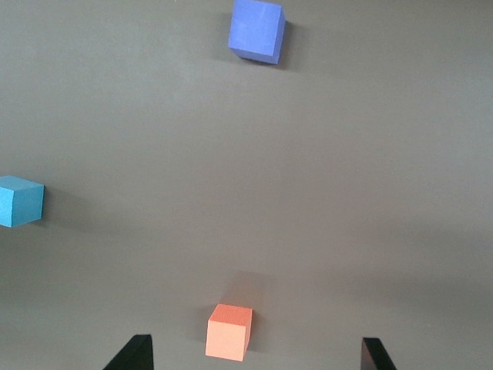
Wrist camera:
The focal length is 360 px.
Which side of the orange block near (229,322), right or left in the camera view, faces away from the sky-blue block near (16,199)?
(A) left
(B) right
(B)
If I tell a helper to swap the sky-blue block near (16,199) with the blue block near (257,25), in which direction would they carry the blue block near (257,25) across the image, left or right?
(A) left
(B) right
(A)
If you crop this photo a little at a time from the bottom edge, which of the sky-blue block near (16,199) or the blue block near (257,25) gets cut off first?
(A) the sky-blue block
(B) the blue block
(A)
